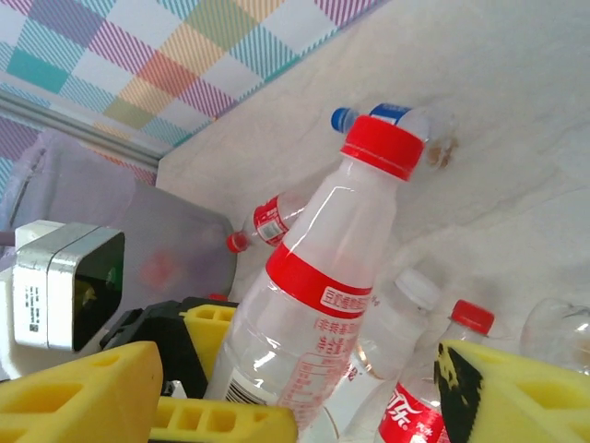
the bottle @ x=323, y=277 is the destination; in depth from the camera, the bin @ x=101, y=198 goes closer
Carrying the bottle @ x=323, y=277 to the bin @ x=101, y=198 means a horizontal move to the left in the frame.
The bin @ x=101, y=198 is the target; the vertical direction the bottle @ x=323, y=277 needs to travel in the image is up.
